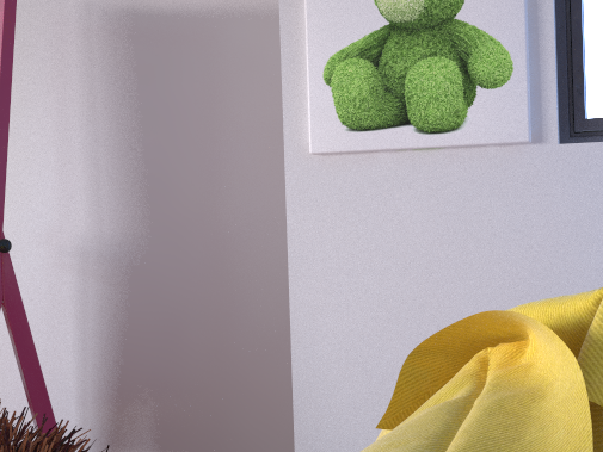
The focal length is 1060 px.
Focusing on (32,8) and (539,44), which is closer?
(539,44)

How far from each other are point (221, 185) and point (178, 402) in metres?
0.56

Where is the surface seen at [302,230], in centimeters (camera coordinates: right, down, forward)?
(0, 1, 219)

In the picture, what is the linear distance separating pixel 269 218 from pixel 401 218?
22.0 inches

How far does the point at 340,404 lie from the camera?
2.17m

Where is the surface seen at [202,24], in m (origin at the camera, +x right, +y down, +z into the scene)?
(-0.25, -0.50, 2.66)

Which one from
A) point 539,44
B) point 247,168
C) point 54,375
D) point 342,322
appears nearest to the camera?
point 539,44

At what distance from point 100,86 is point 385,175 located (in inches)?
37.6

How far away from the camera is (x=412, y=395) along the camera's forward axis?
517 mm

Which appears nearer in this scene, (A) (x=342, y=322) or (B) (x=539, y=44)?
(B) (x=539, y=44)

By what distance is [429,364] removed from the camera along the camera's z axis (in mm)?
515

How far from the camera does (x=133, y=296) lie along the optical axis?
2727 millimetres

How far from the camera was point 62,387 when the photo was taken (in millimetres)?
2794

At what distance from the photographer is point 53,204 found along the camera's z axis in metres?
2.80

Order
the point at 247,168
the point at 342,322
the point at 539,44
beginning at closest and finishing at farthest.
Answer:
the point at 539,44, the point at 342,322, the point at 247,168

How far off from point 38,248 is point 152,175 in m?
0.38

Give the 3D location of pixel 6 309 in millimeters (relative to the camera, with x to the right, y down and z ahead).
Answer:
(-591, 168, 2158)

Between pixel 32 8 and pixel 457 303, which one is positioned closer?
pixel 457 303

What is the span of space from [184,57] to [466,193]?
0.93 m

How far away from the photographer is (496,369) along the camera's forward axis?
0.47m

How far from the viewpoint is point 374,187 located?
2.14 meters

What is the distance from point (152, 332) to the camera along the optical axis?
2.71 m

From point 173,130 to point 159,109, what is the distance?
0.07 meters
